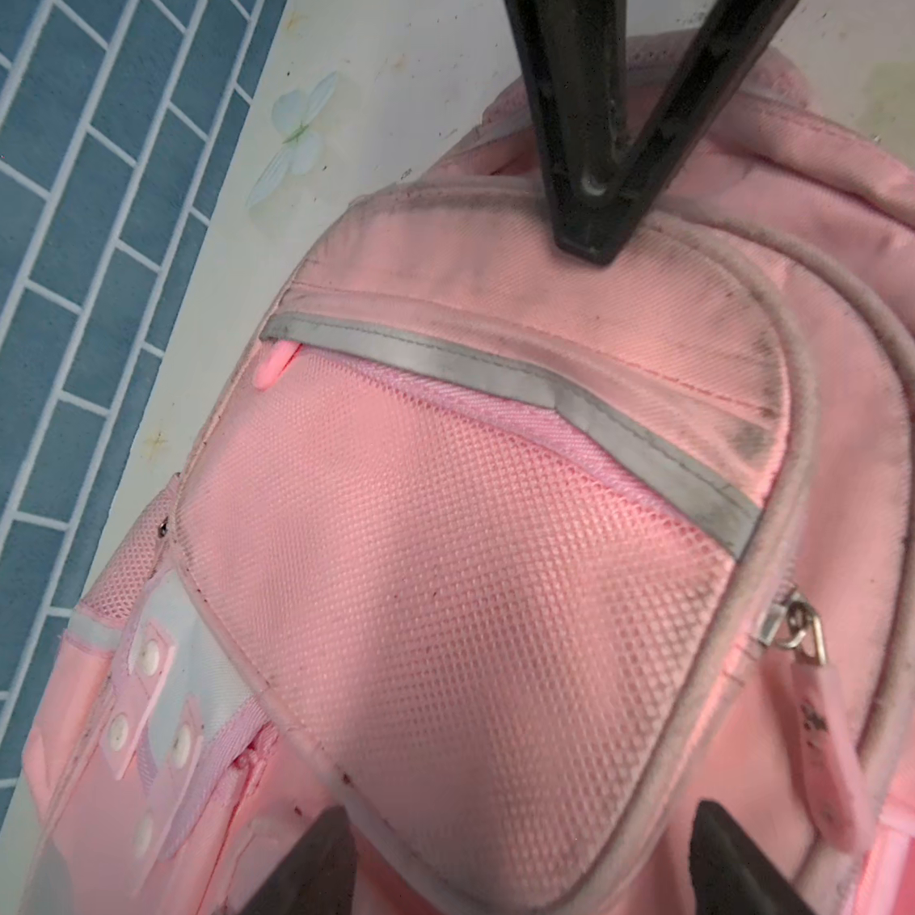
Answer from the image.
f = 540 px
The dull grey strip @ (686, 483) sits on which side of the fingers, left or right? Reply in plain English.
From what I can see, right.

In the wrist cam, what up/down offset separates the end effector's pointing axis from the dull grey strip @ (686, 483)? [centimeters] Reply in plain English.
4.4cm up in the tool frame.

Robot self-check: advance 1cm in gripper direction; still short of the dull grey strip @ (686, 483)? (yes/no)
yes

